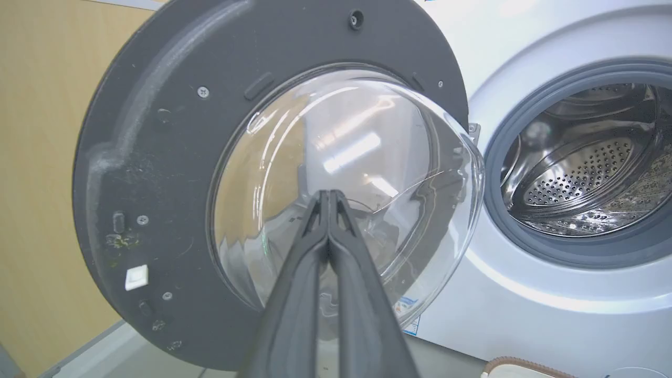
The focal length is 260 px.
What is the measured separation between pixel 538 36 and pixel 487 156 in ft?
0.61

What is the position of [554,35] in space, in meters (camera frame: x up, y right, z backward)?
(0.207, 0.313, -0.341)

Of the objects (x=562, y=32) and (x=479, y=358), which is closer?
(x=562, y=32)

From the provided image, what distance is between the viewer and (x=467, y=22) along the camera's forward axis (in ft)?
1.21

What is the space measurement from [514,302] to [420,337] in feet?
0.79

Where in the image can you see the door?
(168, 158)

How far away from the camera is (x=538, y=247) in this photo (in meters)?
0.45

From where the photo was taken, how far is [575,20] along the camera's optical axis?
31.9 cm

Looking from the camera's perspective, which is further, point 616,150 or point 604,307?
point 616,150

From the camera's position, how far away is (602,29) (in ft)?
1.05

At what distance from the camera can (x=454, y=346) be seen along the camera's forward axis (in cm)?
58.2

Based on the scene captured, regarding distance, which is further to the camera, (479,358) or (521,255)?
(479,358)

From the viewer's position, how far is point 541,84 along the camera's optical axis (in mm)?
372

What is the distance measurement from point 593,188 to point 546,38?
1.631ft

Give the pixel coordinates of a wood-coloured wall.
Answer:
[42, 158]

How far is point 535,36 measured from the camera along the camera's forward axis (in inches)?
13.53

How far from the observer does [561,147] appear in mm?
665

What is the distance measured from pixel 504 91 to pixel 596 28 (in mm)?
134

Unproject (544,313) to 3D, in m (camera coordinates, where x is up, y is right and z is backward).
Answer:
(-0.250, 0.403, -0.466)
